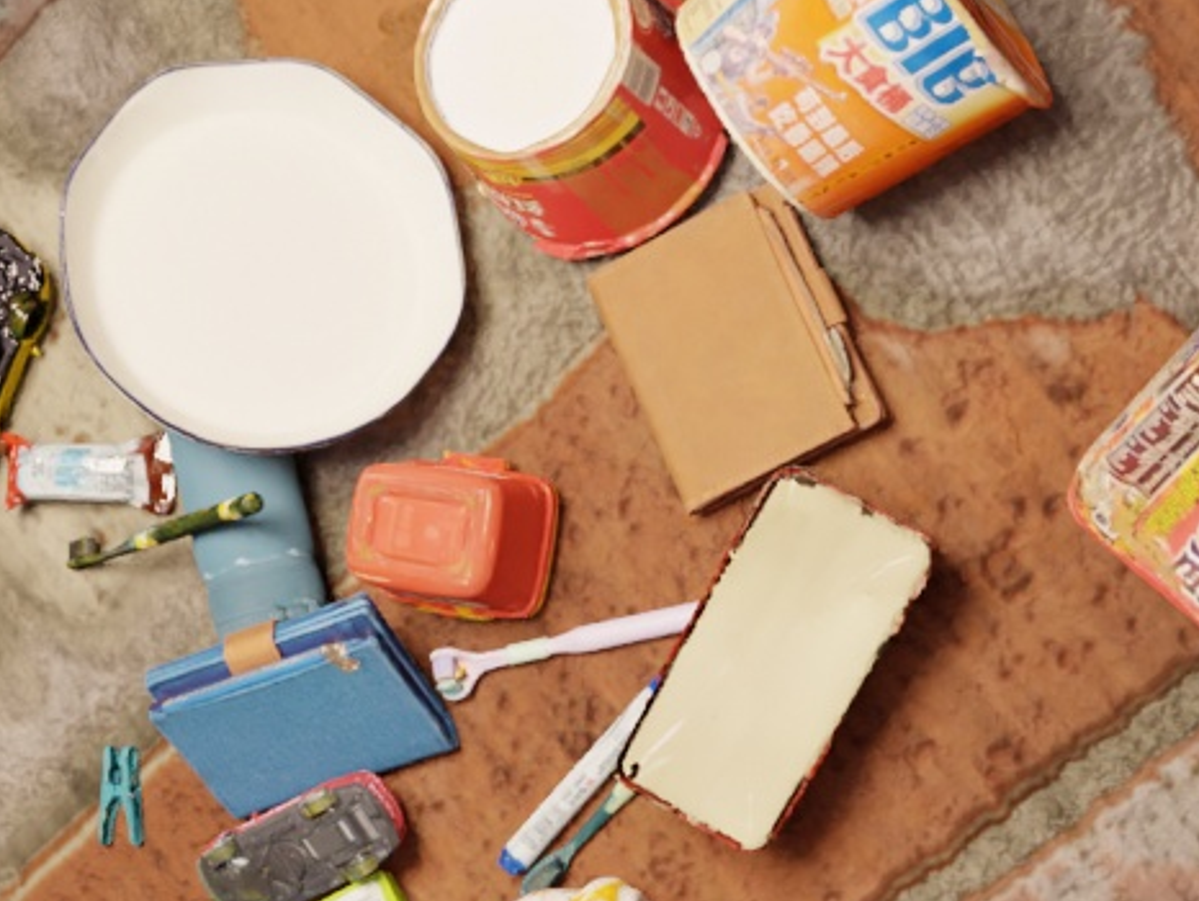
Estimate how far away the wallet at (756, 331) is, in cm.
113.6
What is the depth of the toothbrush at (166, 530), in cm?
122.5
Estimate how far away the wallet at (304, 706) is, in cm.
120.0
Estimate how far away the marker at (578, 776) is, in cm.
116.8
